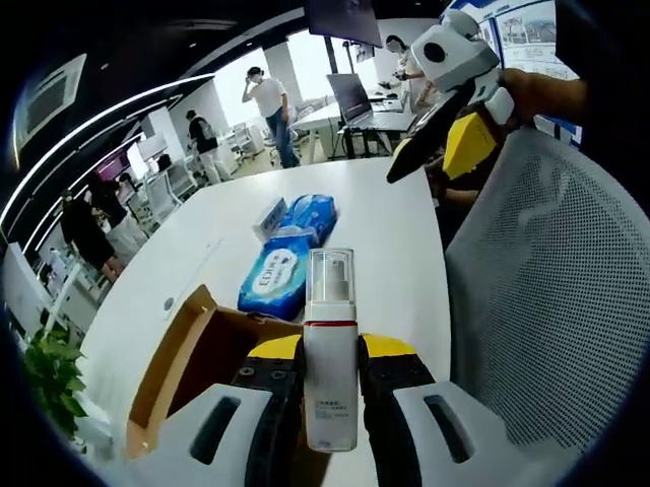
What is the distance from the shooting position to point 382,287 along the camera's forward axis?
337 millimetres

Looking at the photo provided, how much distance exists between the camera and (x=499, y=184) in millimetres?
216

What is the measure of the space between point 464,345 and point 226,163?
4.396 metres

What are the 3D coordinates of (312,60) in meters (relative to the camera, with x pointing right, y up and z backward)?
(-0.456, 4.071, -3.515)

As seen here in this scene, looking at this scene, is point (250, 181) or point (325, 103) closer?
point (250, 181)

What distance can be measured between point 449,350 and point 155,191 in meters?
2.824

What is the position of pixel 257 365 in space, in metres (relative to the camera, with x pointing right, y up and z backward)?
(-0.031, -0.052, -0.075)

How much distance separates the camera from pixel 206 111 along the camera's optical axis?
4.445 meters

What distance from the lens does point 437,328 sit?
260 millimetres

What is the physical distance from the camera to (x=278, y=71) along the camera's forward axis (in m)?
3.761

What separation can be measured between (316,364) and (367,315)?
0.740 ft

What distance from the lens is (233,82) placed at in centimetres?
393.3

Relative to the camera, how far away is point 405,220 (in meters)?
0.447

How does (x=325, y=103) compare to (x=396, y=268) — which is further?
(x=325, y=103)

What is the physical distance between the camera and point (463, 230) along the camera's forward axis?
1.009ft

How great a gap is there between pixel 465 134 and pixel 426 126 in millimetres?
85

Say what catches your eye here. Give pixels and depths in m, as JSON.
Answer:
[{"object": "white table", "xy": [396, 223], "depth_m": 0.445}, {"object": "white bottle", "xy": [330, 350], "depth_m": 0.096}, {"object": "box", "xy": [188, 359], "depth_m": 0.197}]
